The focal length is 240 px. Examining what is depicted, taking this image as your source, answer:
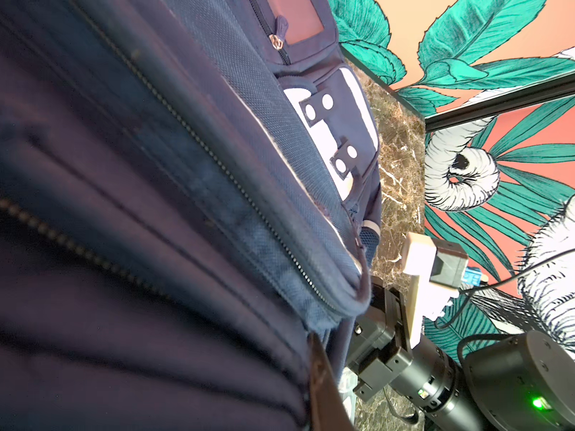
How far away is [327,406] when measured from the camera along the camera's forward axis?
0.06 m

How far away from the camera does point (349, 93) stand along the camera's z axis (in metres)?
0.30

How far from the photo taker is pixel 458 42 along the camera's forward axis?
1.361 feet

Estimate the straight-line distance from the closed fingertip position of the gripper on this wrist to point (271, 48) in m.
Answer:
0.24

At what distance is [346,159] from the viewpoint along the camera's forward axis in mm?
297

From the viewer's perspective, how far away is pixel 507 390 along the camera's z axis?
0.577ft

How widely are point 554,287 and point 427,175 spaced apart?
349 millimetres

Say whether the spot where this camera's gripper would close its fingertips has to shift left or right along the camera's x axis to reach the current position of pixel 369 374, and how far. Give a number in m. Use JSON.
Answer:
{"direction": "right", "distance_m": 0.069}

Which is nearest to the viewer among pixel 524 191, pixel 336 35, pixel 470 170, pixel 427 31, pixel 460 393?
pixel 460 393

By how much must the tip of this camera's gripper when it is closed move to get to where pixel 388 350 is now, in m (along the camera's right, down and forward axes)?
(0.085, 0.060, 0.113)

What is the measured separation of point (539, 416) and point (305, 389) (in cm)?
20.5

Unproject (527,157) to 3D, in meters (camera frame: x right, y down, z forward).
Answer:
(0.535, -0.121, 0.510)

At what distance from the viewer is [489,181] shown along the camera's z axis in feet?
1.84

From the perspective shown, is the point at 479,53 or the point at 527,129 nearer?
the point at 479,53

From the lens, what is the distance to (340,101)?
11.34 inches

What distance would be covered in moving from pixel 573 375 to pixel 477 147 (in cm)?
56.8

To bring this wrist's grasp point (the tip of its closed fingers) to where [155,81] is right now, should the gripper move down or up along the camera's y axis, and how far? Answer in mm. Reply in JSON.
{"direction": "up", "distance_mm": 78}

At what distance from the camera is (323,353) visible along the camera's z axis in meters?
0.08

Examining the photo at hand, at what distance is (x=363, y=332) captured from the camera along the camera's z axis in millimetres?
212

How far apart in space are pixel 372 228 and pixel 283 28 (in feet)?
0.78

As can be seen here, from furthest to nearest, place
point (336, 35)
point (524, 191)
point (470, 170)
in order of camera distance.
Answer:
point (470, 170) > point (524, 191) > point (336, 35)

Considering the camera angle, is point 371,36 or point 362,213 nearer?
point 362,213

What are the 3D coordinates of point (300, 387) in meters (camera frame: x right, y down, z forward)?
(0.004, 0.046, 0.071)

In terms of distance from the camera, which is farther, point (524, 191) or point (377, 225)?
point (524, 191)

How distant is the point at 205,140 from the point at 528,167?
0.72 metres

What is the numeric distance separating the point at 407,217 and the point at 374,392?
15.82 inches

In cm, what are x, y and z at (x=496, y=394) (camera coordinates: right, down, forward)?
(16.1, 12.9, 18.2)
